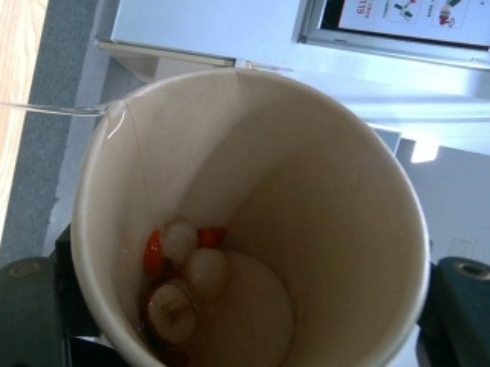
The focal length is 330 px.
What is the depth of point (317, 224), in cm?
11.2
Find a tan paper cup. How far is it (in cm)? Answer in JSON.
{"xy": [227, 149], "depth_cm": 12.1}
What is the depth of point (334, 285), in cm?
9.9
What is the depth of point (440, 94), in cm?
131.4
